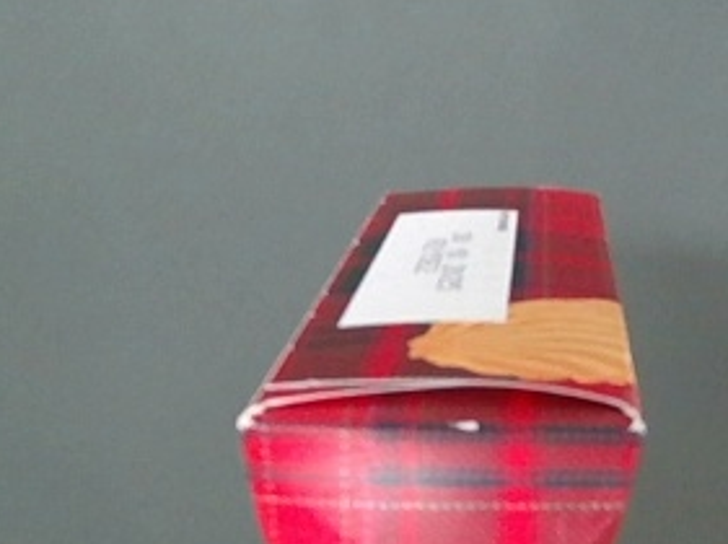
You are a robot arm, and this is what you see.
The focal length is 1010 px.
The estimated depth of the box at <452, 542> from the camera is 97 mm.
Relative to the camera, the surface at <477, 29> sits at a depth of 512 mm.
The surface at <374, 413> has a depth from the camera of 97 mm.
